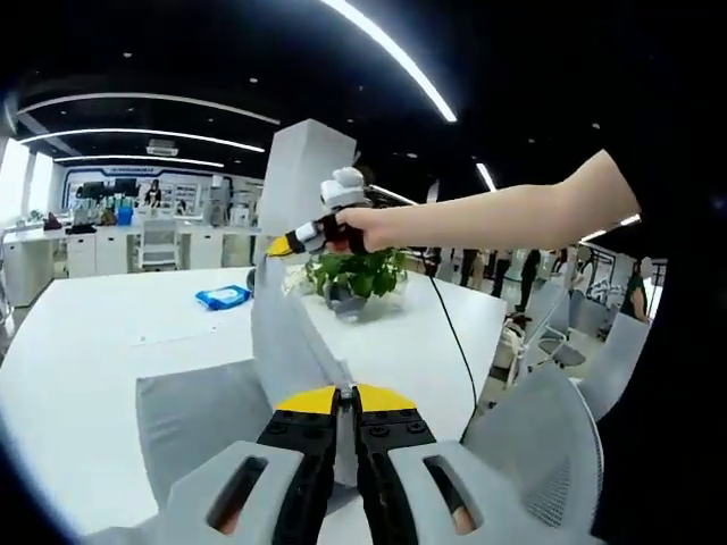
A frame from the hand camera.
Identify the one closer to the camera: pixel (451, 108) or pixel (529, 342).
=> pixel (529, 342)
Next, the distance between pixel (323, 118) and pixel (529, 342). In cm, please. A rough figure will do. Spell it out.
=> four hundred five centimetres
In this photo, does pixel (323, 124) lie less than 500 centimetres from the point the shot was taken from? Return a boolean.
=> true
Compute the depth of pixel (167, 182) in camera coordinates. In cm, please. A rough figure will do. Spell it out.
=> four hundred forty-five centimetres
